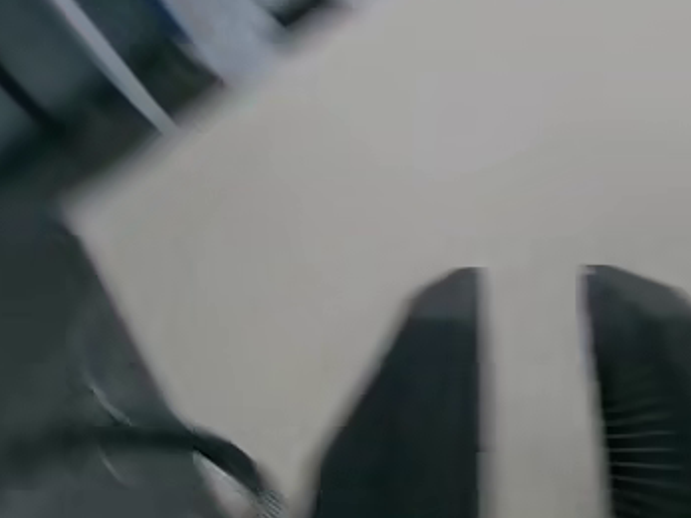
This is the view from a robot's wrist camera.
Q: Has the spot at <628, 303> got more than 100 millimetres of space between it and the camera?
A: No
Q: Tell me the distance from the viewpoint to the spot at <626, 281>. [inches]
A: 3.4 inches
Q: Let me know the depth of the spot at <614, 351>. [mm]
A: 78 millimetres
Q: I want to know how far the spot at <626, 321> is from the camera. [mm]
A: 78 millimetres
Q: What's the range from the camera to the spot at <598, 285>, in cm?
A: 8.8 centimetres
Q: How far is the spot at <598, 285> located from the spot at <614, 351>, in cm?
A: 1.2 centimetres
